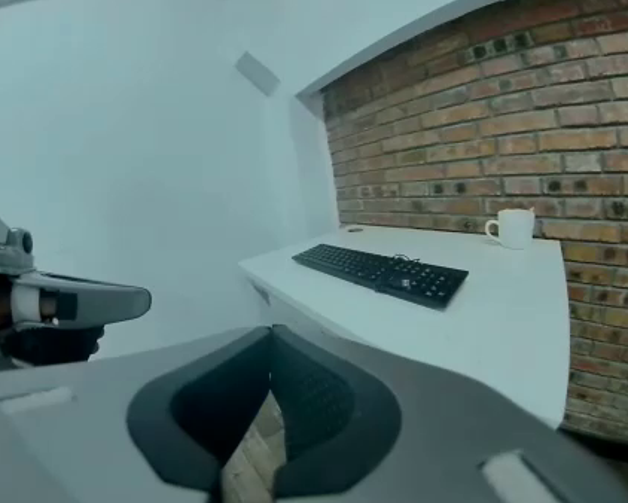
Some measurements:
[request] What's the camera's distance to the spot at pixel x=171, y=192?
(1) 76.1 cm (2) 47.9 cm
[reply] (1)
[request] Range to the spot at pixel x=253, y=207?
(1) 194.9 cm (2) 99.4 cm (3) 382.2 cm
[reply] (2)
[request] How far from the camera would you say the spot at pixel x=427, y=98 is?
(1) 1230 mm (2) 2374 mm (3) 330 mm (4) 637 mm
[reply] (4)
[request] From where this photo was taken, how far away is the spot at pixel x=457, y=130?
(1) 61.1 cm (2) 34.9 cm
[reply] (1)
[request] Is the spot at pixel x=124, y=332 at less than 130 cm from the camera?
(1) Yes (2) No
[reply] (1)
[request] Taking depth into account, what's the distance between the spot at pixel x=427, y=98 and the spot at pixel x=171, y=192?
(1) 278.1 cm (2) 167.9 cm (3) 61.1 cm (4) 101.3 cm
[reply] (4)
